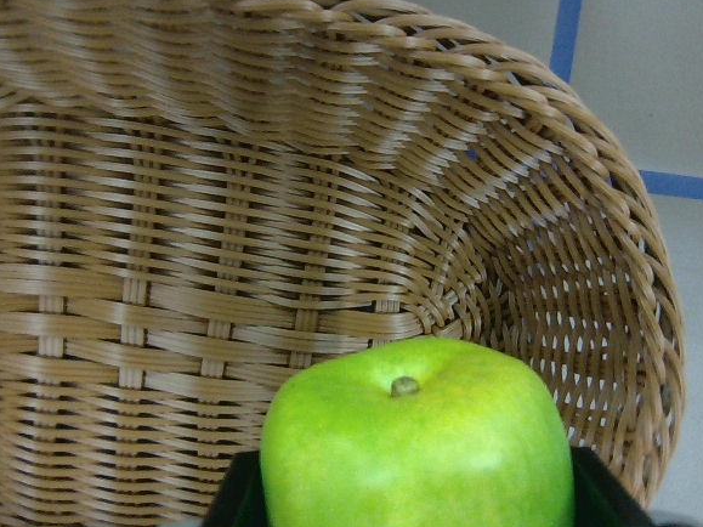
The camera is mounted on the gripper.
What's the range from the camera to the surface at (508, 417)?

13.5 cm.

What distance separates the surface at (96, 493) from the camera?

About 23.2 cm.

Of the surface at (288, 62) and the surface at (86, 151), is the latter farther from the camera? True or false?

True.

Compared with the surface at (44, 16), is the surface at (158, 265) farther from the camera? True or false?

True.

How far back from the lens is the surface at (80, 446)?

Somewhere near 22.8 cm.

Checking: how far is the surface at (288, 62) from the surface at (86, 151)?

They're about 8.8 cm apart.

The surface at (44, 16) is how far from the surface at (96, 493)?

I get 17.8 cm.

